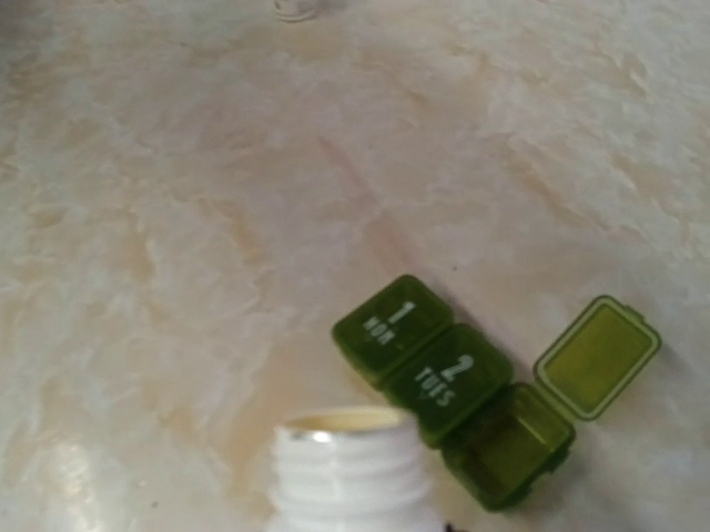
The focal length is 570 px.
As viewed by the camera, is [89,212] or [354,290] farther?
[89,212]

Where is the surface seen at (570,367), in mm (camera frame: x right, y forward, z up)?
(76, 186, -35)

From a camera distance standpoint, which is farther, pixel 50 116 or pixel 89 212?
pixel 50 116

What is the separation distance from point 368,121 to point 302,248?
95mm

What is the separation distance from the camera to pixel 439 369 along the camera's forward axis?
190 mm

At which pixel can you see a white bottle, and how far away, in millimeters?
(350, 471), 76 millimeters

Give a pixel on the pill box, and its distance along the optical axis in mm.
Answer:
[444,382], 187 mm

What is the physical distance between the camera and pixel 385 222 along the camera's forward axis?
0.265 metres

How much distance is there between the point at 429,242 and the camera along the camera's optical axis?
256 mm

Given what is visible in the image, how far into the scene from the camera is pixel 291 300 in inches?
9.57

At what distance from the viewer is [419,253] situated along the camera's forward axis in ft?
0.830

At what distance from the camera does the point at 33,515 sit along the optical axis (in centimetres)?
19.3

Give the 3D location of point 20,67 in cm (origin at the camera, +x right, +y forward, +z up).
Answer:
(-26.3, 40.0, 15.9)

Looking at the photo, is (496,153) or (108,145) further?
(108,145)

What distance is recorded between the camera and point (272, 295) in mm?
246

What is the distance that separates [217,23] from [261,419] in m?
0.312

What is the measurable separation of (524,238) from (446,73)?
0.441 ft

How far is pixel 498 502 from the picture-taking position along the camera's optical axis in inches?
6.48

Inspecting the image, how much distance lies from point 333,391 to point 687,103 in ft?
0.884
